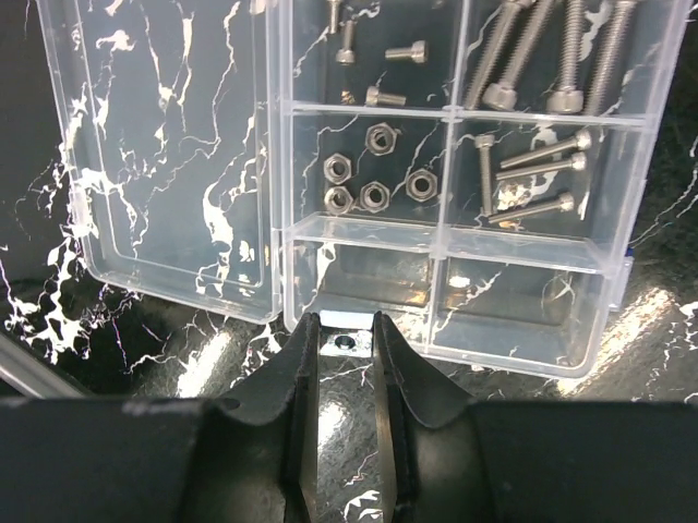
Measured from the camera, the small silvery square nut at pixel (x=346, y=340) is 13.7 cm away.
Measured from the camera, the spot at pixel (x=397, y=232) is 19.5 cm away.
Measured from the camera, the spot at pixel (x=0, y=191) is 26.6 cm away.
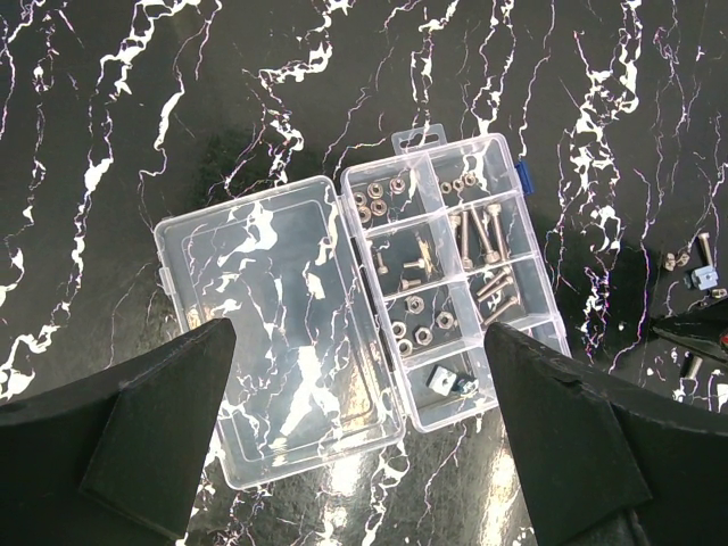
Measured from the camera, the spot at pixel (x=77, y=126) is 32.4 cm away.
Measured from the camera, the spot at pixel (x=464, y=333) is 35.4 cm away.
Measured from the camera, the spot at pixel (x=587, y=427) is 8.5 cm away.
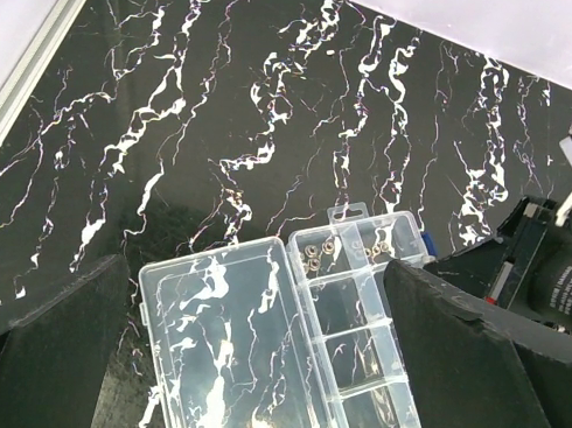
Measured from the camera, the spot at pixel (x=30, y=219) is 40.4 cm away.
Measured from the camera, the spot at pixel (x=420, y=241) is 45.6 cm away.
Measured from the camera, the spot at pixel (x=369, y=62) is 57.2 cm away.
